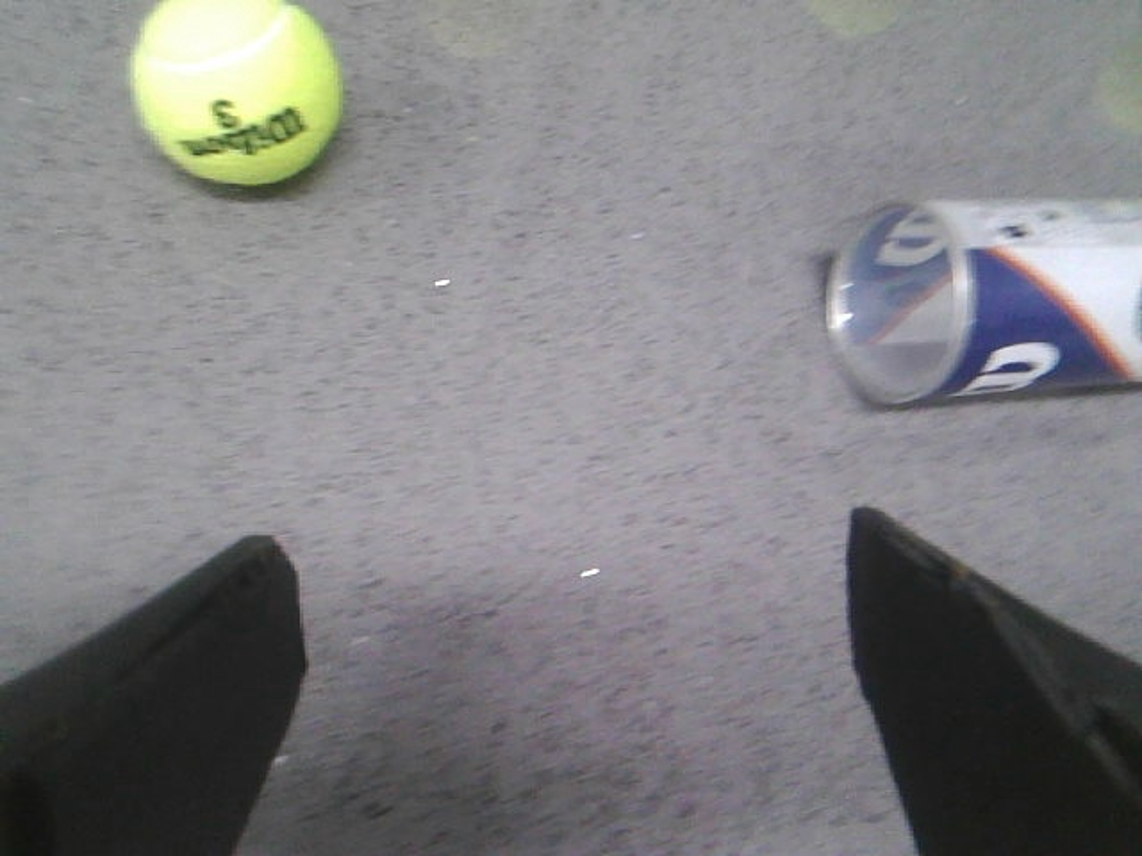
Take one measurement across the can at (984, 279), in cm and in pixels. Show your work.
Real size ≈ 7.0 cm
Opposite edges: (984, 202), (984, 393)
Apparent size = 393 - 202 = 191 px
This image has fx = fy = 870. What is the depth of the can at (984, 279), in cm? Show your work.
Distance from the camera = focal length × real size / apparent size = 870 × 7.0 / 191 = 31.9 cm
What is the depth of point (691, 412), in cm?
33.0
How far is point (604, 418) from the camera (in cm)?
32.0
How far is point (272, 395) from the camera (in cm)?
29.3
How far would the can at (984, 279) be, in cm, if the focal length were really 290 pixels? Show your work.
Distance from the camera = focal length × real size / apparent size = 290 × 7.0 / 191 = 10.6 cm
